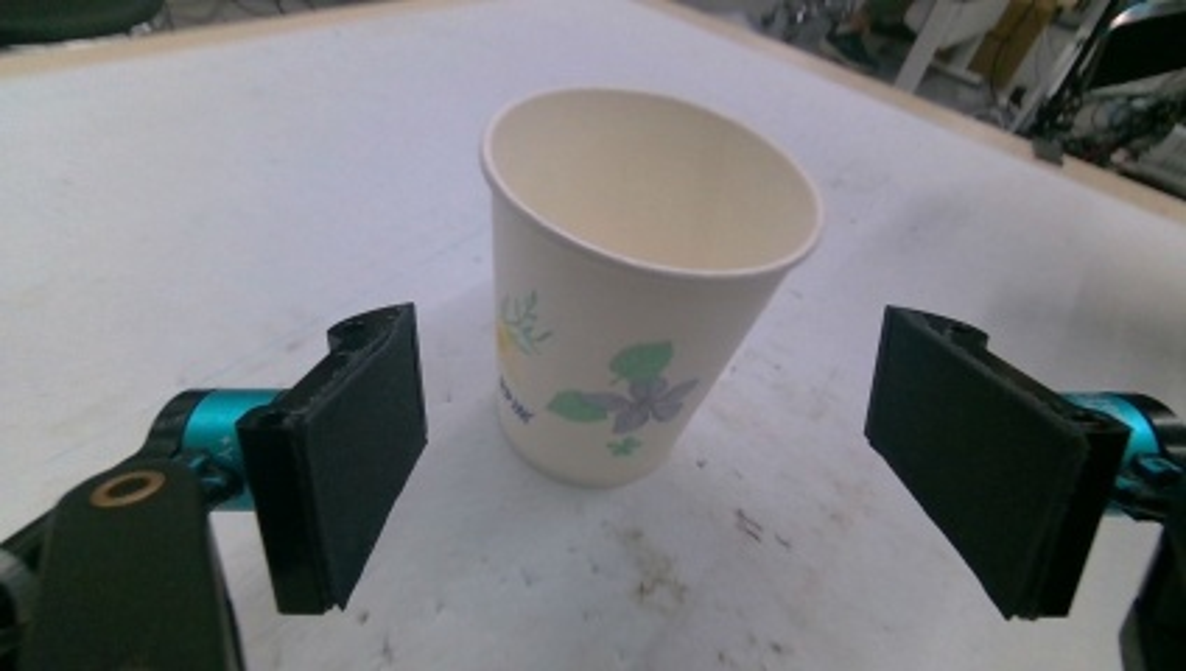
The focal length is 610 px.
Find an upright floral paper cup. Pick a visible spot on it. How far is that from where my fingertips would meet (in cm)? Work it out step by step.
Where the fingertips would meet: at (645, 375), depth: about 11.4 cm
Upright floral paper cup: at (636, 275), depth: about 10.1 cm
Forward = object depth - fingertip depth = 10.1 - 11.4 = -1.3 cm
Right of the fingertips: about -0.2 cm
Down from the fingertips: about -1.7 cm
Total distance = sqrt(forward^2 + right^2 + down^2) = sqrt((-1.3)^2 + (-0.2)^2 + (-1.7)^2) = 2.1 cm
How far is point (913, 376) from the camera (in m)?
0.091
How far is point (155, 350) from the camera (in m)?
0.167
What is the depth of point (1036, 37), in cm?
256.2
